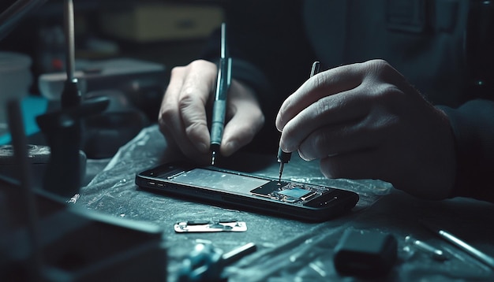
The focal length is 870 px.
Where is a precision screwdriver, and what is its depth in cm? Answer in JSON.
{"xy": [287, 155], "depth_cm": 56.3}
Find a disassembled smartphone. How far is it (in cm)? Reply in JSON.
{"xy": [248, 191], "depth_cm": 53.4}
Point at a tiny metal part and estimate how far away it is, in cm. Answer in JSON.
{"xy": [209, 226], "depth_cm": 49.3}
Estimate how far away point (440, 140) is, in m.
0.537
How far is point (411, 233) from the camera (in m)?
0.493
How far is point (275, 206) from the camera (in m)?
0.513
